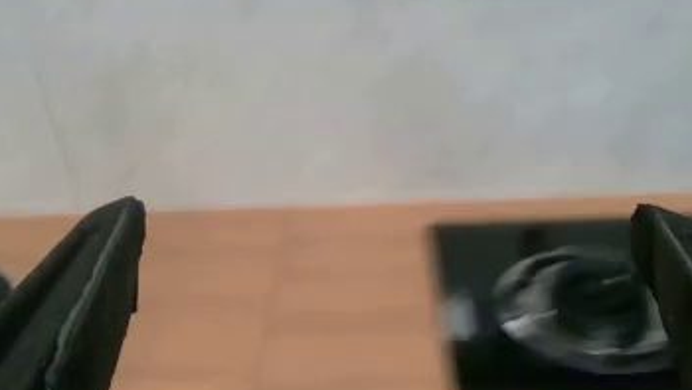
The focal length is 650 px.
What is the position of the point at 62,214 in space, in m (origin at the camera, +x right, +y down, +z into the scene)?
(-0.419, 0.030, 0.945)

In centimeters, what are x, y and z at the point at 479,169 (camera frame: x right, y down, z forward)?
(18.8, -3.5, 91.9)

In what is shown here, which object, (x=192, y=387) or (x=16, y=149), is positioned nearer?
(x=192, y=387)

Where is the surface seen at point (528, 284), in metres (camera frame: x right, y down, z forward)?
(0.213, 0.105, 0.747)

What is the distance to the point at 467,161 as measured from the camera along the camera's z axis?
0.913 meters

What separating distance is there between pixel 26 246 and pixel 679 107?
0.903 metres

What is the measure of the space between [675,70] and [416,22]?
0.347 m

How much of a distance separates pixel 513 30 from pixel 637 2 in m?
0.152

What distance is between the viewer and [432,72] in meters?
0.842

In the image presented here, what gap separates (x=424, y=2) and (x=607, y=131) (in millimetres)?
316

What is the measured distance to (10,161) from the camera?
3.001 feet

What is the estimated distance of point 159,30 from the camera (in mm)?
814

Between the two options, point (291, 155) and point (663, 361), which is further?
point (291, 155)

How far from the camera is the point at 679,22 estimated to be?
32.06 inches

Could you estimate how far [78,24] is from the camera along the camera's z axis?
0.810 metres

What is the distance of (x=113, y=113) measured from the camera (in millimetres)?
874

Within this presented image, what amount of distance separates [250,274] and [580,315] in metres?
0.386

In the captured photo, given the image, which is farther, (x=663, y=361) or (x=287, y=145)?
(x=287, y=145)

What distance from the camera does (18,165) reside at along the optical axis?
91.9 cm

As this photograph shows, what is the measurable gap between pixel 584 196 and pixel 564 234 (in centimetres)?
13.5

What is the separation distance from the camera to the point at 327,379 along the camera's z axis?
2.085 feet
